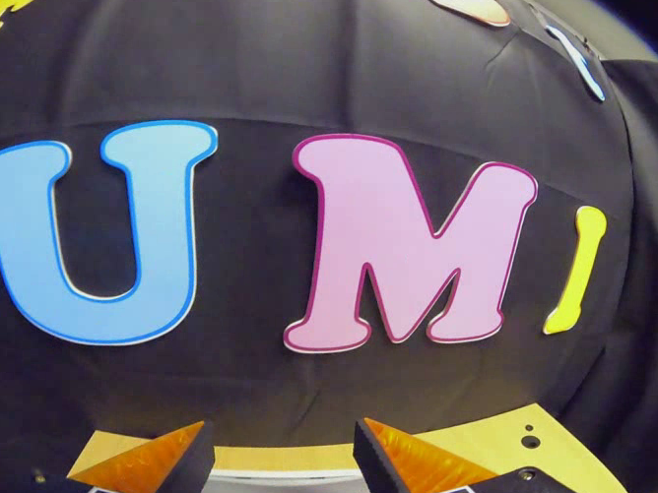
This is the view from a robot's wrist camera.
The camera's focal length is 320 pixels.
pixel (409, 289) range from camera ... 16 inches
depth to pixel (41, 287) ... 10 inches
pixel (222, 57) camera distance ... 10 inches
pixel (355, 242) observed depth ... 14 inches
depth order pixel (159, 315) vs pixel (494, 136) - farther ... pixel (494, 136)
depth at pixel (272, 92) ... 12 inches
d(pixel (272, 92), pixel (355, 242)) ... 8 inches
